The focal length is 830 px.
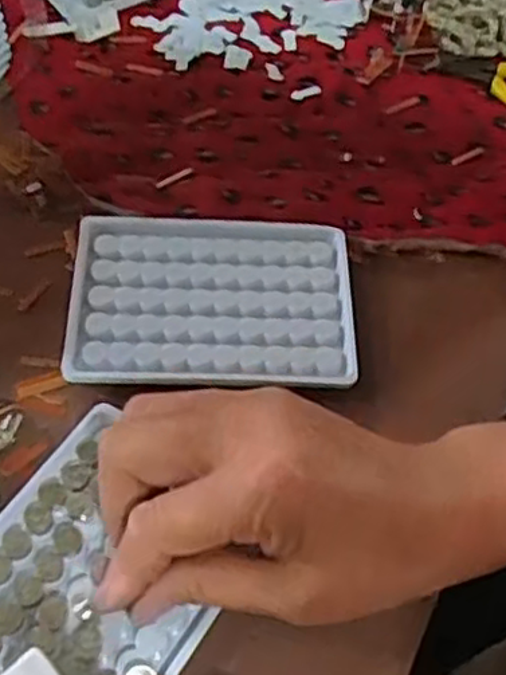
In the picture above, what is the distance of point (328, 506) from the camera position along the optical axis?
266 millimetres

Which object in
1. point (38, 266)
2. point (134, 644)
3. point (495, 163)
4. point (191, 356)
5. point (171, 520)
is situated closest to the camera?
point (171, 520)

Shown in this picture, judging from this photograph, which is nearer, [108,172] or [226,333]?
[226,333]

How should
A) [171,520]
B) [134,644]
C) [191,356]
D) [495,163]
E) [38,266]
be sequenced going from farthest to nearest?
1. [495,163]
2. [38,266]
3. [191,356]
4. [134,644]
5. [171,520]

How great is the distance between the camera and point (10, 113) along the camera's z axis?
463 mm

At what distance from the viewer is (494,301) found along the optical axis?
416mm

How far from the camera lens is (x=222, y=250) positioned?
41.0 centimetres

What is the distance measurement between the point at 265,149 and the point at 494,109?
0.142 m

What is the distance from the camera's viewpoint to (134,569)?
0.276 m

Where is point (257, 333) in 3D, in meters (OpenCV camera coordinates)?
(0.002, -0.002, 0.383)

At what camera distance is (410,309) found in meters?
0.408

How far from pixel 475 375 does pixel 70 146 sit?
24.3cm

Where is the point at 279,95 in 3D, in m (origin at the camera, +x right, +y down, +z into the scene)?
(0.016, -0.141, 0.492)

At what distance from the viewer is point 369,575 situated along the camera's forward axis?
278mm

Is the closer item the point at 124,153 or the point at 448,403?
the point at 448,403

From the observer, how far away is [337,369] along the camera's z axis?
14.81 inches

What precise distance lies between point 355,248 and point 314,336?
0.063 m

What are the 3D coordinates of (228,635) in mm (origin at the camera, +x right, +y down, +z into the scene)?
(-9, 114, 310)

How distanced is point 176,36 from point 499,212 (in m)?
0.225

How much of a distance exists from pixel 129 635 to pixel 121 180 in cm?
23.1

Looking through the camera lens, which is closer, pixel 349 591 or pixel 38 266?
pixel 349 591

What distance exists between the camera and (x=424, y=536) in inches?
11.06

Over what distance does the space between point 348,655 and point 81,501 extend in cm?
12.0
